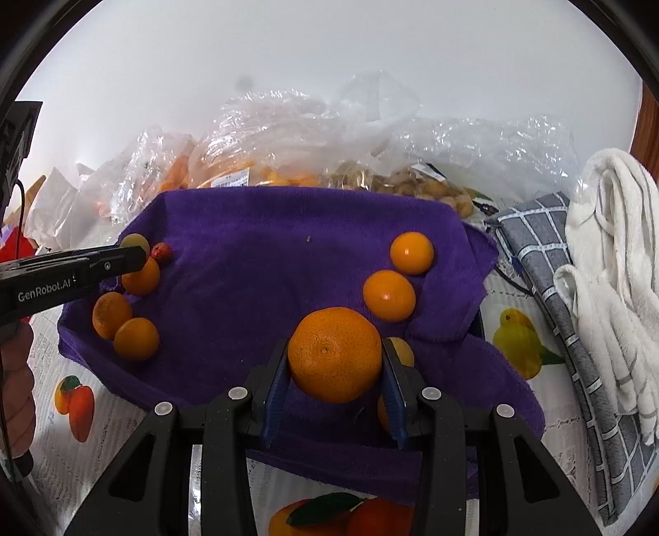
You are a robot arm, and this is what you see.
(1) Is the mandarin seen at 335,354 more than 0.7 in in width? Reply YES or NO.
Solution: YES
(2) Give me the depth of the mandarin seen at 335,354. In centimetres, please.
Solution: 9.5 cm
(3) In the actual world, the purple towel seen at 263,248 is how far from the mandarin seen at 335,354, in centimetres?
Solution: 15.1 cm
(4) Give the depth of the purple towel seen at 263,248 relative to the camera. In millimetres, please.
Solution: 220 mm
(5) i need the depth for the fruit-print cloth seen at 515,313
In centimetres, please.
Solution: 17.3 cm
